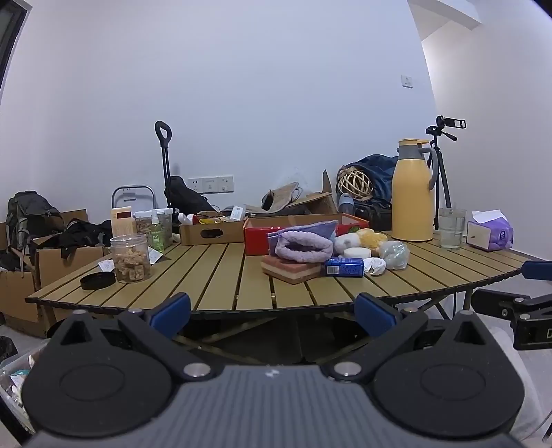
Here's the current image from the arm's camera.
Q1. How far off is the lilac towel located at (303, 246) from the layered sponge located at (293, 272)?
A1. 5.5 centimeters.

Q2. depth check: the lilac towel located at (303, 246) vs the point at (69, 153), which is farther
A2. The point at (69, 153).

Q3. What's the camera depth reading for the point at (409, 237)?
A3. 69.3 centimeters.

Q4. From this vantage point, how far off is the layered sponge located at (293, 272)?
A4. 44.3 centimeters.

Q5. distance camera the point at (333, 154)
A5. 139.8 centimeters.

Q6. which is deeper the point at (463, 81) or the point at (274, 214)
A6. The point at (463, 81).

